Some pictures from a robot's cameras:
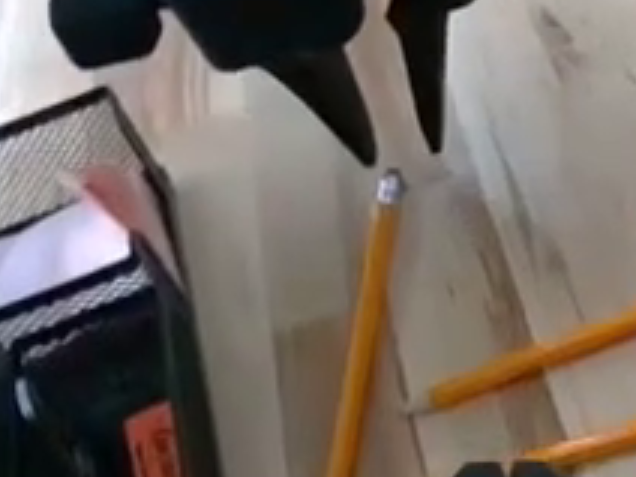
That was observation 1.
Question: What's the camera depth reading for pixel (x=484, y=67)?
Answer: About 42.2 cm

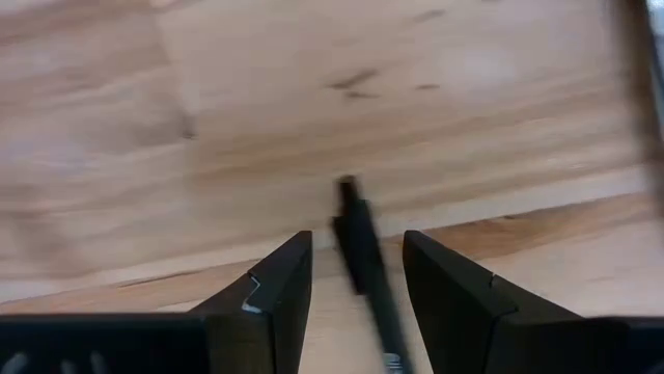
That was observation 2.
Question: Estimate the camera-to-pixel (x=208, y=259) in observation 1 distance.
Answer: About 39.4 cm

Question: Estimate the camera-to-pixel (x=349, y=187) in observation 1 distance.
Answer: About 39.6 cm

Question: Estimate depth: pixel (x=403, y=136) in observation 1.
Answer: About 40.7 cm

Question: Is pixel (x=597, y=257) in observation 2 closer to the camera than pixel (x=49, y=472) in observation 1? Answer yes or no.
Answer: Yes

